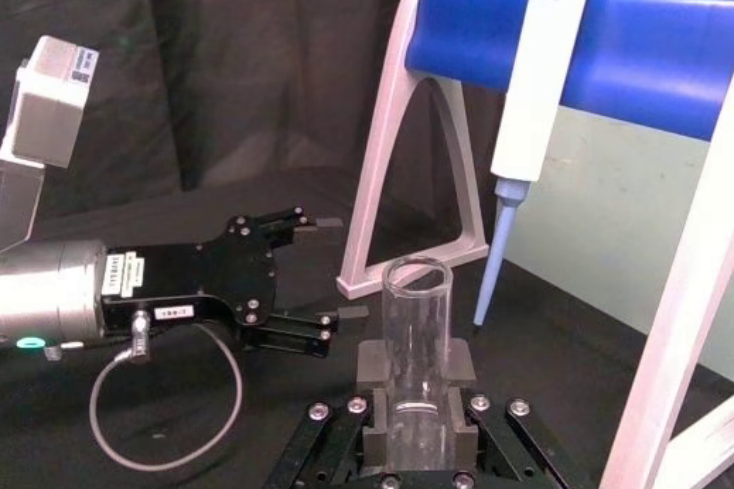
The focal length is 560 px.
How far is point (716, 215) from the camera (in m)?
0.248
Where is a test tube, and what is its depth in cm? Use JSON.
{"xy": [417, 280], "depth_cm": 14.1}
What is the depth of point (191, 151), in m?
0.755
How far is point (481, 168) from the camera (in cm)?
90.1
